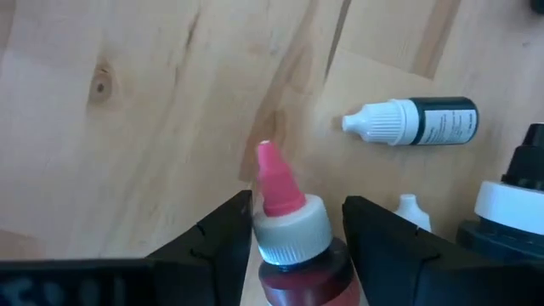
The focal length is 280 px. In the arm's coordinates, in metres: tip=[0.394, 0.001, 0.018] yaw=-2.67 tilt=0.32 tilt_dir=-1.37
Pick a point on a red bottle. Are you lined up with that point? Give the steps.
Red bottle: at (293, 242)
Where the gripper would land: (299, 204)
Offset right in the picture ≈ -0.006 m
Offset up in the picture ≈ -0.007 m
Picture right, in the arm's axes = (cos(yaw), sin(yaw)) = (cos(-2.67), sin(-2.67)) = (-0.891, -0.454)
Picture up, in the arm's axes = (-sin(yaw), cos(yaw)) = (0.454, -0.891)
Move = offset right · picture right + offset up · picture up = -0.006 · (-0.891, -0.454) + (-0.007) · (0.454, -0.891) = (0.002, 0.009) m
New position = tip + move = (0.394, 0.001) + (0.002, 0.009) = (0.396, 0.010) m
Length of the move = √(0.002² + 0.009²) = 0.009 m
Lined up (within 0.02 m)? 0.009 < 0.02, so yes
